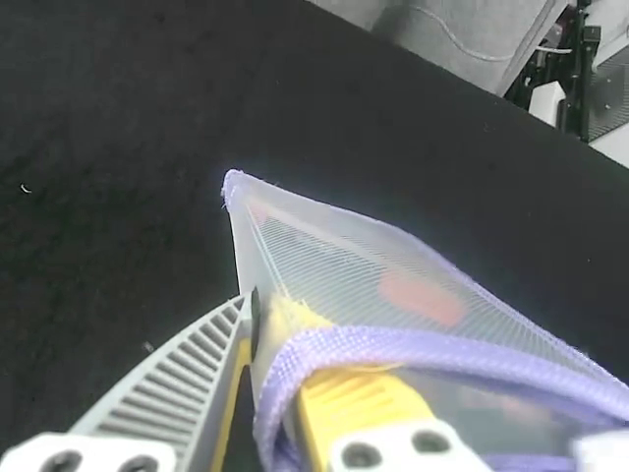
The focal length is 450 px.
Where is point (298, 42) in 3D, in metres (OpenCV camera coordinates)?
(-0.004, -0.155, 0.370)

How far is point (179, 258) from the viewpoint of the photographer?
297 mm

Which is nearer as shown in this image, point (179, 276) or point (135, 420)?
point (135, 420)

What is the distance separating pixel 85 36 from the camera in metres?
0.328

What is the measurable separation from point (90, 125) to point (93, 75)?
4.0cm

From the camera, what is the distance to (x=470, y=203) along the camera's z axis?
0.365m

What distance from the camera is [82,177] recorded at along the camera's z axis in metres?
0.298

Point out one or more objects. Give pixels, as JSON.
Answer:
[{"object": "pouch", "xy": [392, 275]}]

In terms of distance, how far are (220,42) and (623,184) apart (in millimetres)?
376

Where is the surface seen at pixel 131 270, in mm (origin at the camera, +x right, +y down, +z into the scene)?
(-111, 26, 288)

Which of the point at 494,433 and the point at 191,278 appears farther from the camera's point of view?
the point at 191,278

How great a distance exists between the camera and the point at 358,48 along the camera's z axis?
0.382m

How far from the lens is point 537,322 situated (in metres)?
0.348

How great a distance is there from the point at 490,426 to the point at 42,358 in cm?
24.8

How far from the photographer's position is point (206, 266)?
11.81 inches

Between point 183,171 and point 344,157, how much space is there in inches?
4.84

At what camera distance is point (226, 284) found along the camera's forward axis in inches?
11.81

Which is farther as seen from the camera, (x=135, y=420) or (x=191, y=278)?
(x=191, y=278)
